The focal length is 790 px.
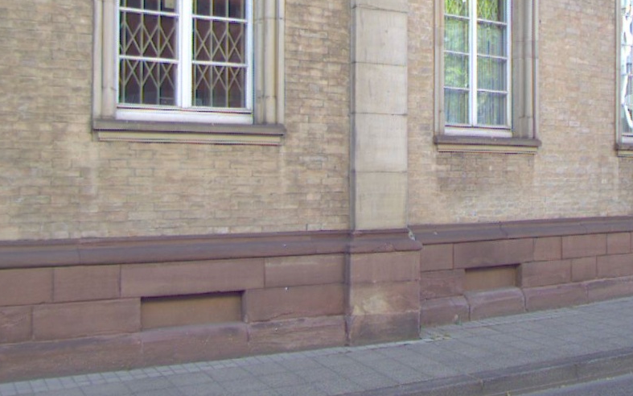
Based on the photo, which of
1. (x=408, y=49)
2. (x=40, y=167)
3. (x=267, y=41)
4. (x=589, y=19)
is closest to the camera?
(x=40, y=167)

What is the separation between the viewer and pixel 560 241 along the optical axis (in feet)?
29.0

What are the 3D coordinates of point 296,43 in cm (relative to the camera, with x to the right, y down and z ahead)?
(-16, -127, 671)

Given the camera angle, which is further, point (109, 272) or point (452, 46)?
point (452, 46)

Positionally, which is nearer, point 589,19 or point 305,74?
point 305,74

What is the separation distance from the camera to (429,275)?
306 inches

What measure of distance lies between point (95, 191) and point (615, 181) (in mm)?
6389

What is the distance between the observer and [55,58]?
5886 mm

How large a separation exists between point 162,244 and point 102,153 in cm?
81

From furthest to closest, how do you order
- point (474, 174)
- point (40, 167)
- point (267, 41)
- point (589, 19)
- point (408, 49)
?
point (589, 19) > point (474, 174) > point (408, 49) > point (267, 41) > point (40, 167)

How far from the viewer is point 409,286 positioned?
706cm

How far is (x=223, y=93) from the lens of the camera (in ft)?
27.1

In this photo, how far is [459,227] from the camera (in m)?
7.99

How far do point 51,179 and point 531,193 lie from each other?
5.12 metres

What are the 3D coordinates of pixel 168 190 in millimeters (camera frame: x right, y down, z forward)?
(-1157, -65, 6310)

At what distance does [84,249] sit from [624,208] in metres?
6.67

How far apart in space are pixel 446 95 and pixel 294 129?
2.35m

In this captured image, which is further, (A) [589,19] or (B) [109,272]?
(A) [589,19]

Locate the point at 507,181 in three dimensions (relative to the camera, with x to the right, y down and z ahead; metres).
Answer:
(2.07, -0.17, 8.45)

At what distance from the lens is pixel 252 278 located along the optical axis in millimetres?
6523

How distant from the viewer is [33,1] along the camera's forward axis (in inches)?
229

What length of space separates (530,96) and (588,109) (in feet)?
3.53

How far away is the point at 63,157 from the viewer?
19.6ft
